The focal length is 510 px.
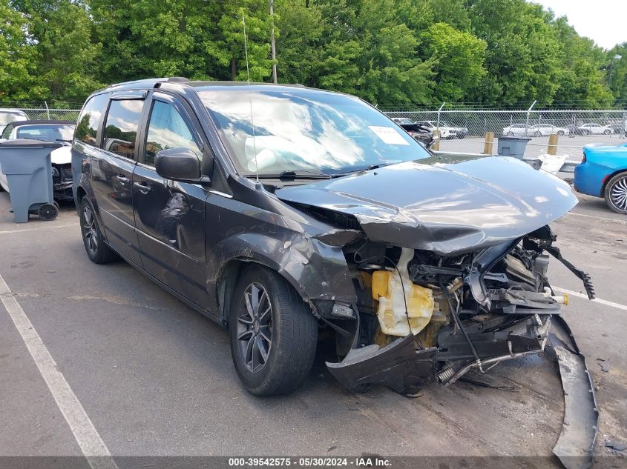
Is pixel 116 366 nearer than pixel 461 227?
No

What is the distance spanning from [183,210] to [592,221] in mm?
7396

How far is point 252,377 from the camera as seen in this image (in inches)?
122

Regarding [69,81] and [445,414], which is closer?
[445,414]

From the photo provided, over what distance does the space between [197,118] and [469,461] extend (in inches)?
107

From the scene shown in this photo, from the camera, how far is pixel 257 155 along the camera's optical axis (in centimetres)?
339

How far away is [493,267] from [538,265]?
0.46m

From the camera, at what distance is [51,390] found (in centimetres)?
331

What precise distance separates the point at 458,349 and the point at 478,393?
0.61 meters

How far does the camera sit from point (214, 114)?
11.6 ft

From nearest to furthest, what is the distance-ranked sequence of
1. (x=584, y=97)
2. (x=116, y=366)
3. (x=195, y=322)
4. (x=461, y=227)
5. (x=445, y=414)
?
1. (x=461, y=227)
2. (x=445, y=414)
3. (x=116, y=366)
4. (x=195, y=322)
5. (x=584, y=97)

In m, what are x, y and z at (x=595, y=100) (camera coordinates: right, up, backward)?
(34.68, 16.52, -62.22)

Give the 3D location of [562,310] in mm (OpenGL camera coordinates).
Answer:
(2283, -693, -4633)

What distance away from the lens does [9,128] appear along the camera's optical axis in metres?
11.7

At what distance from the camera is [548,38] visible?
5638cm

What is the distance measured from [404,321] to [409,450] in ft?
2.25

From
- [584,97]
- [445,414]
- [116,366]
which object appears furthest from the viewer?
[584,97]

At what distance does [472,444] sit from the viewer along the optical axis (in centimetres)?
275

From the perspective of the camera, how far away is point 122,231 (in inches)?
187

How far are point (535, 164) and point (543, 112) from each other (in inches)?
460

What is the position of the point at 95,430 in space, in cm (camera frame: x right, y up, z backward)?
(-125, -112, -289)

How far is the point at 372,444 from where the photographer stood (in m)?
2.74

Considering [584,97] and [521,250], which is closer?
[521,250]
